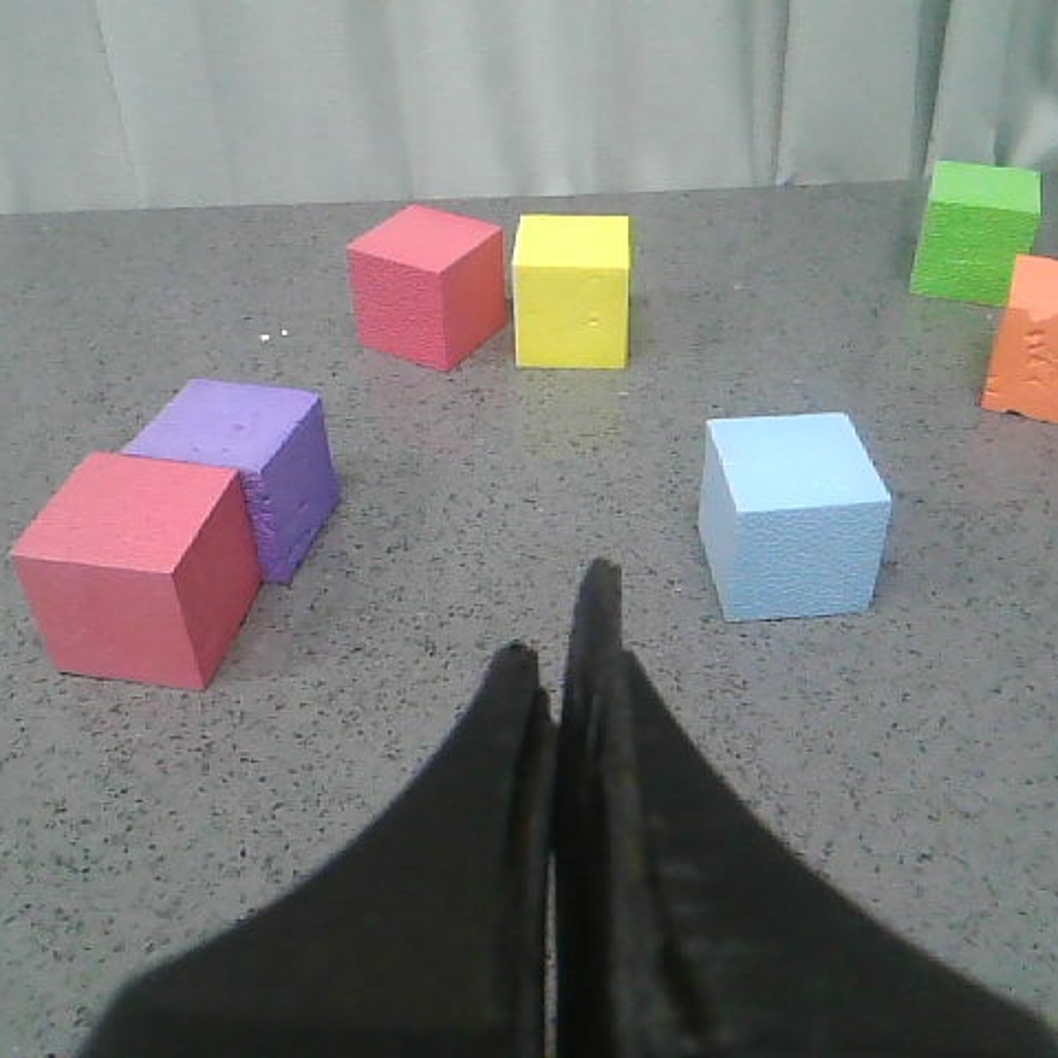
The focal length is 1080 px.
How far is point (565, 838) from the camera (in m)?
0.10
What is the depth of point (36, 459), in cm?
52.4
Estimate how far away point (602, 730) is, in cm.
9.3
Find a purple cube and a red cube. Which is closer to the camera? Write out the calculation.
Purple cube: at (263, 430), depth ≈ 43.9 cm
Red cube: at (137, 560), depth ≈ 37.5 cm
Compare the depths: 37.5 < 43.9
Closer: red cube
